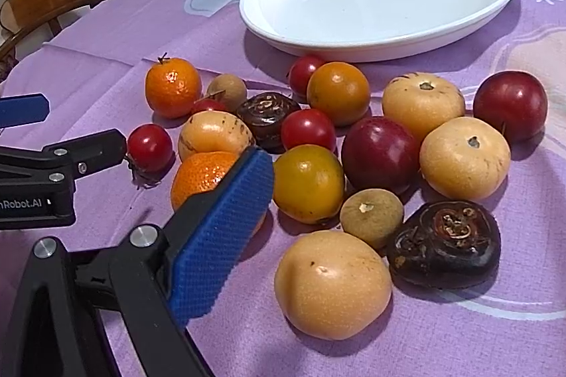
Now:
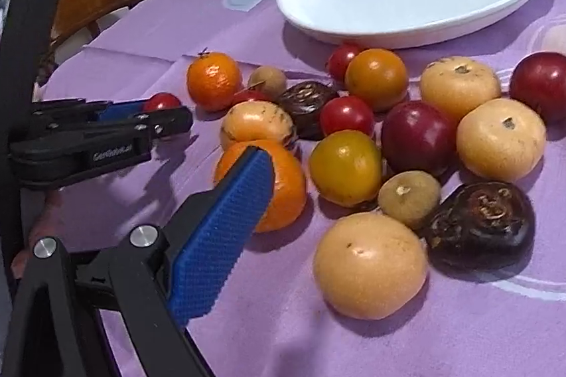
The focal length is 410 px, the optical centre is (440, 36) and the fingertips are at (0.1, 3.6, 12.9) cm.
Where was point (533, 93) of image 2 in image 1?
[498, 112]
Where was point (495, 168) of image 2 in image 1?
[459, 187]
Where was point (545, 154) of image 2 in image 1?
[509, 173]
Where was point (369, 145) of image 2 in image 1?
[331, 160]
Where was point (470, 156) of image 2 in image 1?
[434, 175]
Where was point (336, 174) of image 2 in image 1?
[298, 189]
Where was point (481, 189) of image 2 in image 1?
[445, 208]
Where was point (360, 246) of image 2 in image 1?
[324, 264]
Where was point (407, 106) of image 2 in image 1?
[371, 122]
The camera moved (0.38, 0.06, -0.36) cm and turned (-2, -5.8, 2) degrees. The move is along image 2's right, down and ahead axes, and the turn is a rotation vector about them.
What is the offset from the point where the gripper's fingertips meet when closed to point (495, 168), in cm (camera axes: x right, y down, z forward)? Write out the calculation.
Match in image 1: (459, 187)
Lens distortion: small
With the camera's turn undone = (459, 187) rotated by (2, 5.8, -2) degrees = (505, 171)
Parallax in x = 505 - 495 = 10 px
Pixels from centre = 505 - 440 = 65 px
Depth = (focal length · move right - pixels from centre · move ahead) / parallax = (410 · 0.38 - 65 · (-0.36)) / 10 = (155.8 - (-23.4)) / 10 = 179.2 / 10 = 17.9 cm
Right of the camera ≈ 2.5 cm
Down from the camera ≈ 6.0 cm
From the fingertips = (right, down, depth) - fingertips = (2.5, 6.0, 17.9) - (0.1, 3.6, 12.9) = (2.4, 2.4, 5.0) cm
Would closing now pinch that exact spot? no
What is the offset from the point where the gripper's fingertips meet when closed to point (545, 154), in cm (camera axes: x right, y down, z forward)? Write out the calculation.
Match in image 1: (509, 173)
Lens distortion: too large to triangulate
Depth by eye ≈ 20.4 cm
Right of the camera ≈ 5.5 cm
Down from the camera ≈ 6.2 cm
From the fingertips = (right, down, depth) - fingertips = (5.5, 6.2, 20.4) - (0.1, 3.6, 12.9) = (5.4, 2.6, 7.5) cm
Would closing now pinch that exact spot? no
